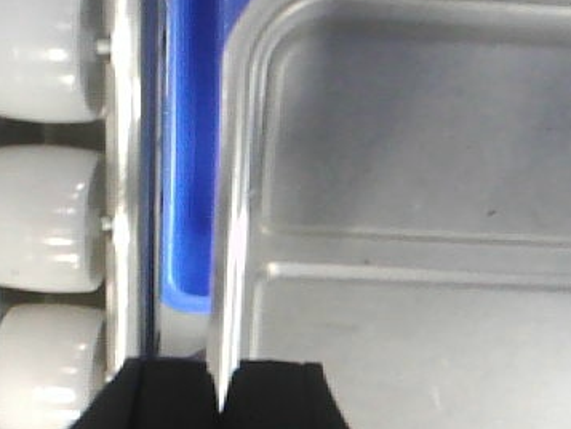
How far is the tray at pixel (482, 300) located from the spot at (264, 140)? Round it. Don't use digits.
Two inches.

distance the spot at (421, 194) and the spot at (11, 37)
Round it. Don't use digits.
Three inches.

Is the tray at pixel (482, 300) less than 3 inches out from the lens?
No.

